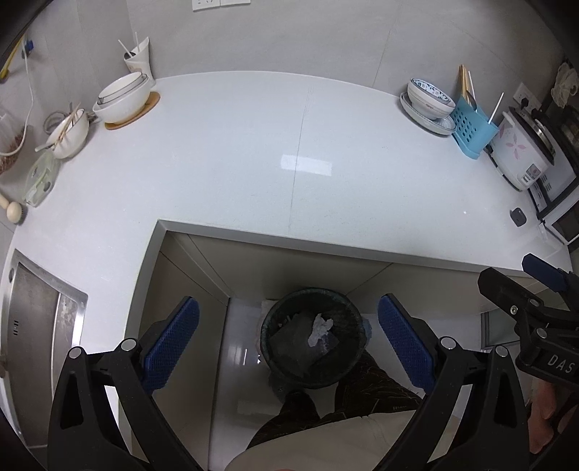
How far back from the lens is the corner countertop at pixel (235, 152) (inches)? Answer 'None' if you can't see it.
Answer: roughly 14.7 in
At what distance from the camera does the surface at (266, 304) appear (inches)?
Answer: roughly 33.8 in
